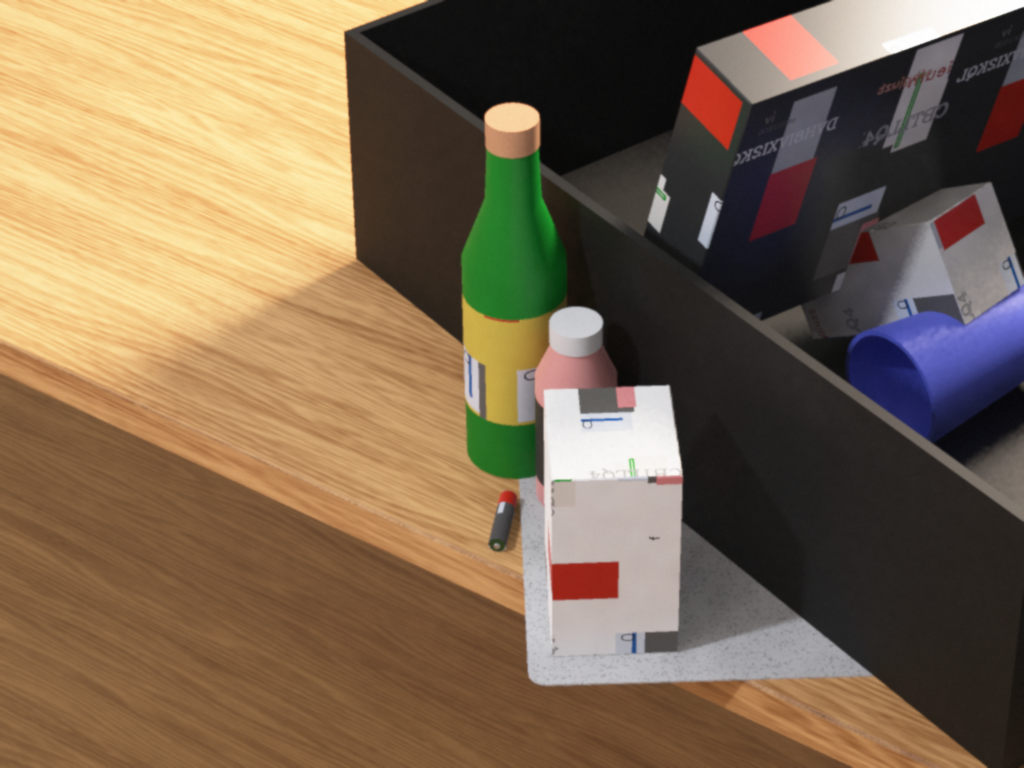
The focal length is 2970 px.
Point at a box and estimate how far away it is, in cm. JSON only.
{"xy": [924, 265], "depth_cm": 173.9}
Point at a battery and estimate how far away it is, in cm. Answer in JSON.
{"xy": [502, 521], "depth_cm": 170.1}
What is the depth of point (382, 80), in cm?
181.2
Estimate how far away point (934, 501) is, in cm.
149.9
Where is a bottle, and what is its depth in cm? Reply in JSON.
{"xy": [509, 296], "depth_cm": 166.7}
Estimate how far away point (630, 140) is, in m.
2.03
